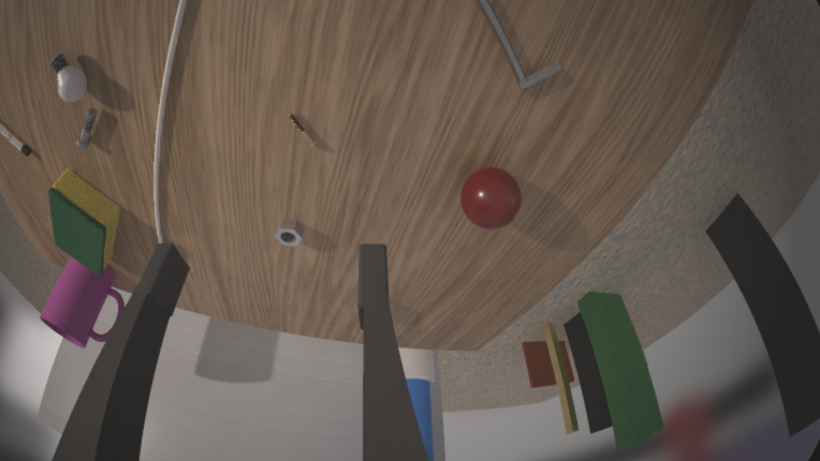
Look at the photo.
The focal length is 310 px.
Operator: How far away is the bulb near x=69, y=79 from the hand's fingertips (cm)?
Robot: ~19.1 cm
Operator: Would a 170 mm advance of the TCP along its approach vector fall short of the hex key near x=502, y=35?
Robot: no
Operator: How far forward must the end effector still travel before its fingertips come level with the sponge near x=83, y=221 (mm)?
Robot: ~68 mm
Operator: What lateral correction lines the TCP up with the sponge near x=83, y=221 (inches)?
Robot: 8.6 in to the left
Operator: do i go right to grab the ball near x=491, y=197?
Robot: yes
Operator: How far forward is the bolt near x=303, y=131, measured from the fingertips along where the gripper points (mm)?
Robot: ~93 mm
